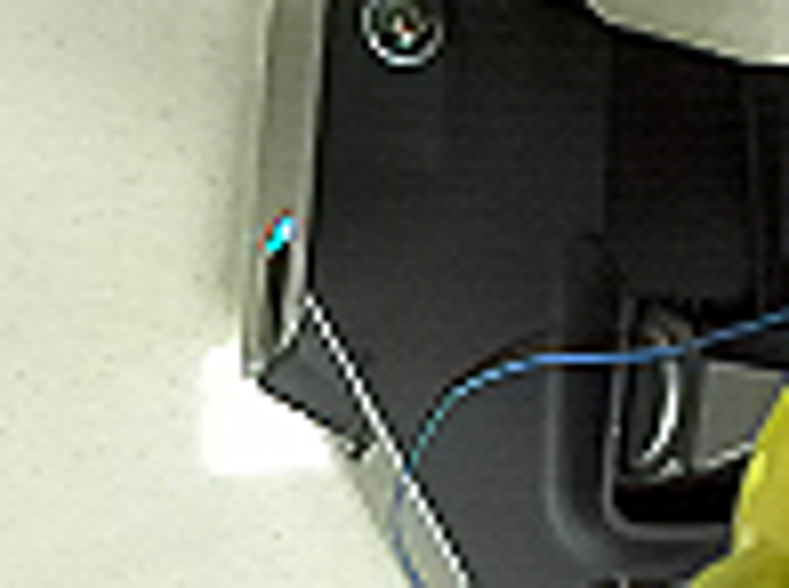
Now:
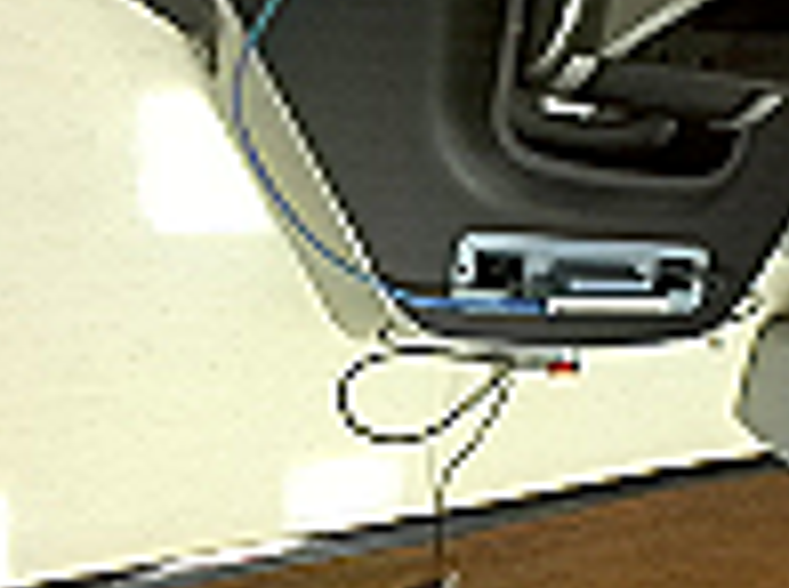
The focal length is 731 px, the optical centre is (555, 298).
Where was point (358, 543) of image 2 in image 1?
out of view
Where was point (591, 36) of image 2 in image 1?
[688, 449]
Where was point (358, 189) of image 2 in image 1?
[489, 577]
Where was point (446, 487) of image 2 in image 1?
out of view
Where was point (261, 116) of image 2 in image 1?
[404, 512]
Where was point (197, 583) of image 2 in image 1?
out of view
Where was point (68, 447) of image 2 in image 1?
out of view
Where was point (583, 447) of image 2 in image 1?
out of view
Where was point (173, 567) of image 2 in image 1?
out of view
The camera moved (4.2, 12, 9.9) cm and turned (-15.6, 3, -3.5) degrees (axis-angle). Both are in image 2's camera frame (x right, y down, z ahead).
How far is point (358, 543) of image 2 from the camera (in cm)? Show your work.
Match in image 1: out of view, so can't triangulate
Estimated depth ≈ 97.7 cm
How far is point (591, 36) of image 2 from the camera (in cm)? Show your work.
Match in image 1: (688, 449)
Lens distortion: small
Without the rotation = (688, 449) rotated by (15.6, -3, 3.5) degrees = (643, 254)
Disparity in y = 254 − 36 = 218 px
Pixels from centre = 254 − 298 = -44 px
Depth = (focal length × move down − pixels from centre × move ahead) / disparity = (731 × 12 − (-44) × 9.9) / 218 = (8772 − (-435.6)) / 218 = 9207.6 / 218 = 42.2 cm
